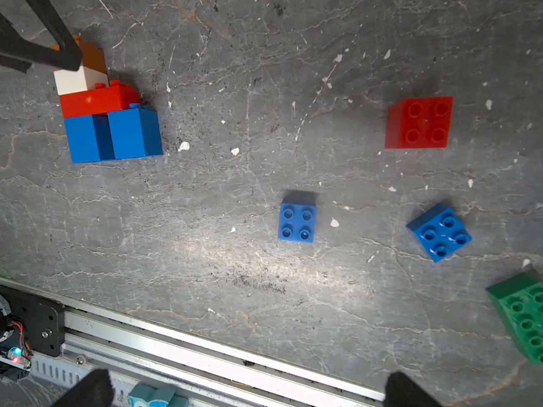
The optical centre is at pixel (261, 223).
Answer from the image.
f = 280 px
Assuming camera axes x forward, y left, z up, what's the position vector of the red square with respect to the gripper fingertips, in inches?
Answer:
(4.0, -4.6, 4.6)
